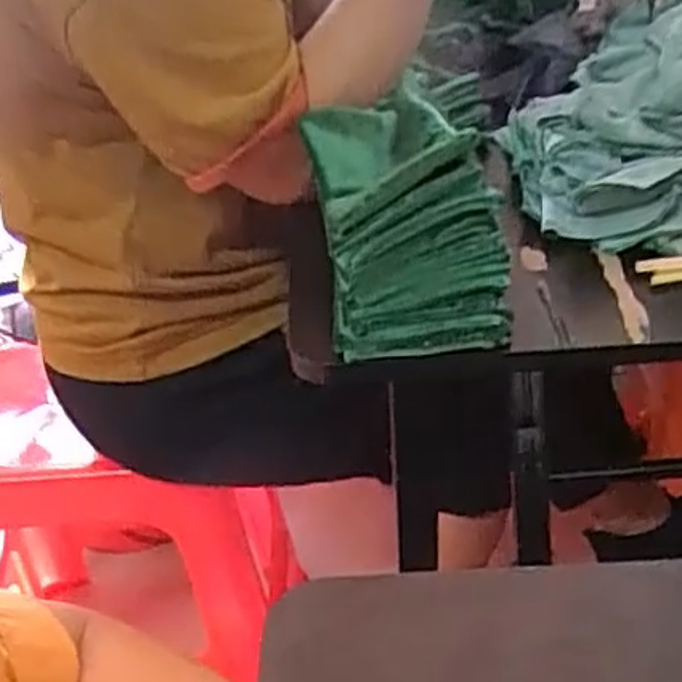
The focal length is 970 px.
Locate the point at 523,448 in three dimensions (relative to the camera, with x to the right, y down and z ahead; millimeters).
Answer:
(137, 81, 715)

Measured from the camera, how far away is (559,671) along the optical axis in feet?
1.25

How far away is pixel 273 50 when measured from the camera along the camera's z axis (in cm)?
68.6

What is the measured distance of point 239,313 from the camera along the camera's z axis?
81.3 centimetres

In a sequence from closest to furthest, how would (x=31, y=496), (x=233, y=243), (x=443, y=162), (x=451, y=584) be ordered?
1. (x=451, y=584)
2. (x=443, y=162)
3. (x=233, y=243)
4. (x=31, y=496)

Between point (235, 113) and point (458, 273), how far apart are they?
20.9cm

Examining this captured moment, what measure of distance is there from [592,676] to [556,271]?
33.1cm

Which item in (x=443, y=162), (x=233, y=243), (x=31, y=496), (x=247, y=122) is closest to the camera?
(x=443, y=162)

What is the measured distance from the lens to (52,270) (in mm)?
800

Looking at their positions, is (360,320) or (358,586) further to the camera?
(360,320)

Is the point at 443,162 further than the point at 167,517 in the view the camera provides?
No

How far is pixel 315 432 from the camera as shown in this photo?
33.53 inches

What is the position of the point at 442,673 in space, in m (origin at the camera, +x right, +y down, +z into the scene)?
(0.041, 0.136, 0.380)

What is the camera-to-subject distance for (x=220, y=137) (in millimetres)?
683

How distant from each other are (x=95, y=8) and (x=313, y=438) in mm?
379

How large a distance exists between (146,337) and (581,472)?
36.2 centimetres

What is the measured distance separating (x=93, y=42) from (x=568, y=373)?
1.213 feet

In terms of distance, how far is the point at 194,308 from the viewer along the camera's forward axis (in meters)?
0.79

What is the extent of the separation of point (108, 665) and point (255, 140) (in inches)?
17.34

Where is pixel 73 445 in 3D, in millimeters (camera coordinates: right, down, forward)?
(-263, 106, 964)

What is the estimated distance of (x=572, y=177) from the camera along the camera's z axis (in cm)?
68.8

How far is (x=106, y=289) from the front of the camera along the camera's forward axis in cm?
79.3

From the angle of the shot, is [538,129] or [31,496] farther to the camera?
[31,496]
